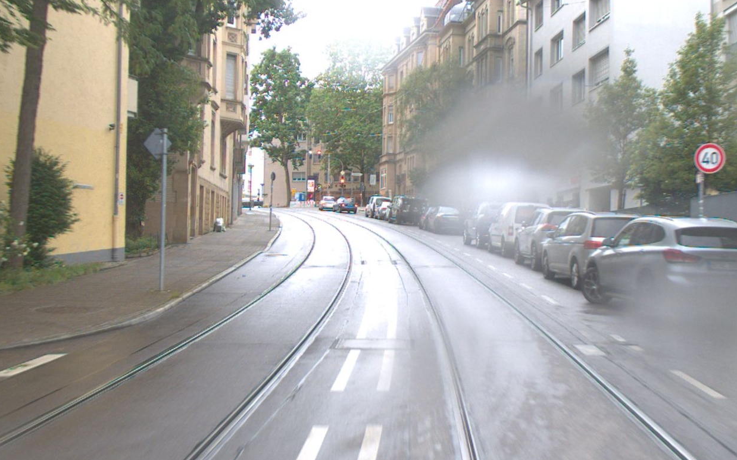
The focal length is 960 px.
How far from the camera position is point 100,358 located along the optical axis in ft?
34.4

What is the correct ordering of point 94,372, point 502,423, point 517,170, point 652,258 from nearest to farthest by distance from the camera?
point 502,423 → point 94,372 → point 652,258 → point 517,170

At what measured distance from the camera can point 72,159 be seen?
2430 centimetres

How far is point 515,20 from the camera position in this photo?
66.1 metres

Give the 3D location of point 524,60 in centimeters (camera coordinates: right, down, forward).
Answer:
(1047, -1083, 6416)

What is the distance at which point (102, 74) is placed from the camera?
25.3 meters

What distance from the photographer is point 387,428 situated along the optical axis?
7.06 metres

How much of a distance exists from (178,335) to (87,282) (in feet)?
25.6

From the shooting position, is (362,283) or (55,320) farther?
(362,283)

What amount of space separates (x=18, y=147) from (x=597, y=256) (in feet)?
43.9

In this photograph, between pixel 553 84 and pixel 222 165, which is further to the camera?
pixel 553 84

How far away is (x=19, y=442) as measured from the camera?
6736 millimetres

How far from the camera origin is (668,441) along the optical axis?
21.7ft

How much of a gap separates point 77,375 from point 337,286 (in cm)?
1087

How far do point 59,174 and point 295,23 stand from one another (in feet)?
53.4

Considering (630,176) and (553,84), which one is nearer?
(630,176)

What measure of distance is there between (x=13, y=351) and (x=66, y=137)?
44.1ft

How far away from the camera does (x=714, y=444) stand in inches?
261

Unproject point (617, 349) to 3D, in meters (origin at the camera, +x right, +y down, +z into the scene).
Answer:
(2.99, 1.37, 11.44)

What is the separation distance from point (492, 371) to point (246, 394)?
260 cm

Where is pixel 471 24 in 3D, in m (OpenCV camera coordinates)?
(8.50, -16.20, 79.15)

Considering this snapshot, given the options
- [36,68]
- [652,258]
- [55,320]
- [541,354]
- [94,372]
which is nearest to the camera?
[94,372]

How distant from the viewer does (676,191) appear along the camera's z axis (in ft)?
93.2
